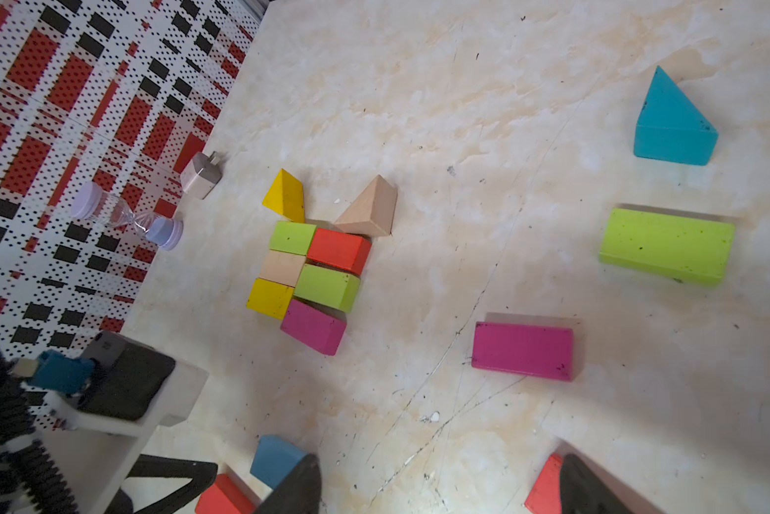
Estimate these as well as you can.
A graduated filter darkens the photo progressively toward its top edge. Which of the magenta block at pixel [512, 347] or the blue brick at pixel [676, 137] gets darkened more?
the blue brick
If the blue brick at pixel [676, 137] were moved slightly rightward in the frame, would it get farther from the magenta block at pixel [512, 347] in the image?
yes
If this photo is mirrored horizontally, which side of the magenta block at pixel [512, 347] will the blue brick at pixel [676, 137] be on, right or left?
left
